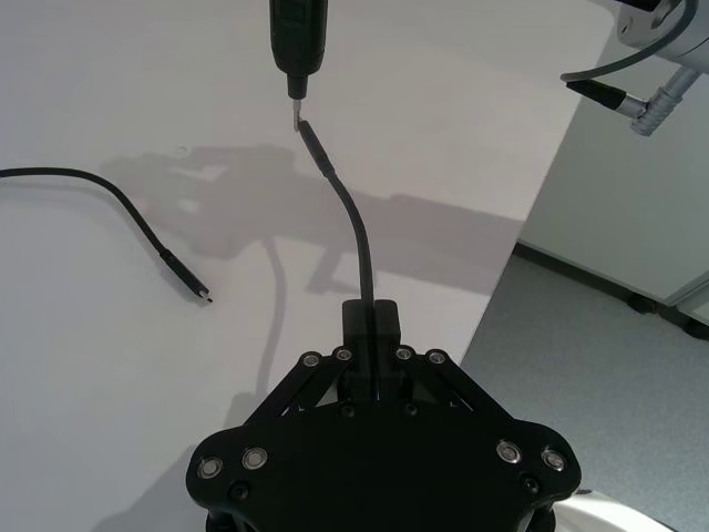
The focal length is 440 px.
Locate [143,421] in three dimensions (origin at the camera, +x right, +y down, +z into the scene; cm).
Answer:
(-10.6, 7.7, 21.8)

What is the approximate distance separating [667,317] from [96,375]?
51.38 inches

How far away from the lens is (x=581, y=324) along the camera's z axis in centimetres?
109.1

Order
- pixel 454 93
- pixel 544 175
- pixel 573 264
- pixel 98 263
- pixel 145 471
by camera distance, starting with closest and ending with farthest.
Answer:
pixel 145 471, pixel 98 263, pixel 544 175, pixel 454 93, pixel 573 264

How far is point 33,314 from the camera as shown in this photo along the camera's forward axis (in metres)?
0.245

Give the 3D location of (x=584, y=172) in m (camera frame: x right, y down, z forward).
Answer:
(0.464, -0.192, 0.869)

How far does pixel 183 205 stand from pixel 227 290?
74 millimetres

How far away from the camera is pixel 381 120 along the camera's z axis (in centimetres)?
34.2

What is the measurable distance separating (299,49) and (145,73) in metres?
0.240

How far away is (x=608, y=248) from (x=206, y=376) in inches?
39.63

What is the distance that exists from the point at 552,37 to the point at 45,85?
1.473ft

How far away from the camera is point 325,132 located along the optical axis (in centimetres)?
33.2

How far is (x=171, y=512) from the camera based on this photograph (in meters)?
0.198

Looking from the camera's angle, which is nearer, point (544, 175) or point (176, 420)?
point (176, 420)

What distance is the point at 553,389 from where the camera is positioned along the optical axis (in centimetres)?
100.2

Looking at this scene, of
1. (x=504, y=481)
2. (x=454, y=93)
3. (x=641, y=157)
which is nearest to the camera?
(x=504, y=481)

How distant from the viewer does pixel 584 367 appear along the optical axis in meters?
1.033

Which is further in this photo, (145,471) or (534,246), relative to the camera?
(534,246)

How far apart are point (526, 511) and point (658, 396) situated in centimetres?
116.5

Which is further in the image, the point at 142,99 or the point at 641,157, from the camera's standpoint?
the point at 641,157

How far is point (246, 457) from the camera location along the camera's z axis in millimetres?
105

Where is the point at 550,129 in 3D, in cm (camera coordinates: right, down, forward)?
(15.6, -11.0, 34.3)

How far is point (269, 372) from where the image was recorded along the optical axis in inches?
9.26
